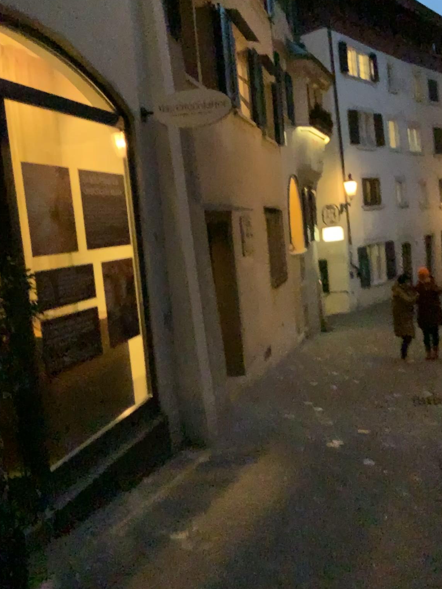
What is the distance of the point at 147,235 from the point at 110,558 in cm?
242

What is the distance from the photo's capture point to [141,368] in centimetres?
460

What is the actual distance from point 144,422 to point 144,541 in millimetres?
1393

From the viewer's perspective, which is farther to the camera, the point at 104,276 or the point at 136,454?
the point at 136,454

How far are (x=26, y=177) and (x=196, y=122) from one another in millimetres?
1636

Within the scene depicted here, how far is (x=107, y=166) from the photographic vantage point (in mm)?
4568

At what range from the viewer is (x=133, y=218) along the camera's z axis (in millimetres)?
4545

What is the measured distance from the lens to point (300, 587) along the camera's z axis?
108 inches

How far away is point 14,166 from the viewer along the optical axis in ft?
10.9

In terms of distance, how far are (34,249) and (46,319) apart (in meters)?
0.39

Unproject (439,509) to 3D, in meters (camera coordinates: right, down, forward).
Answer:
(1.27, 1.25, 3.63)

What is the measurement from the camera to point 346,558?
301 centimetres

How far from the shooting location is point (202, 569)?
2.91 m

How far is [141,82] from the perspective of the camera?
486 cm

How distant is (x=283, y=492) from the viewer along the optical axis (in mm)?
3935

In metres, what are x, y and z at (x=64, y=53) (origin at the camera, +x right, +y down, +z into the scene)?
(-0.96, -1.48, 3.74)

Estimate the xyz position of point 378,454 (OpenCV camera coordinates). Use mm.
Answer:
(1191, 1210, 4693)

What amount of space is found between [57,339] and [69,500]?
905mm

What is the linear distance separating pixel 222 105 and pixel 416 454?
3036mm
